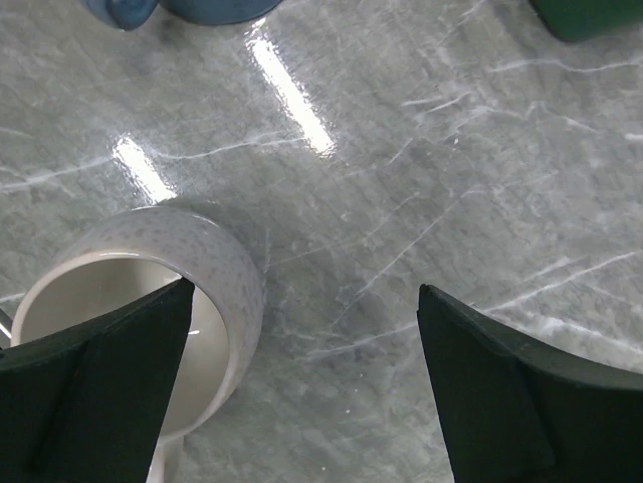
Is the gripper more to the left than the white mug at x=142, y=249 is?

No

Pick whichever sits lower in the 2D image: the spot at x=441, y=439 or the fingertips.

In the 2D image, the spot at x=441, y=439 appears lower than the fingertips.

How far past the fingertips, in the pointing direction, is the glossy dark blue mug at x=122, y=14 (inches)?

3.2 inches forward.

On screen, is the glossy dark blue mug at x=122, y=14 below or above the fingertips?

In the photo, the glossy dark blue mug at x=122, y=14 is above the fingertips.

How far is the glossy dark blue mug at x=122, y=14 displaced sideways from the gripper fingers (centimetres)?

Probably 7.2 centimetres left.

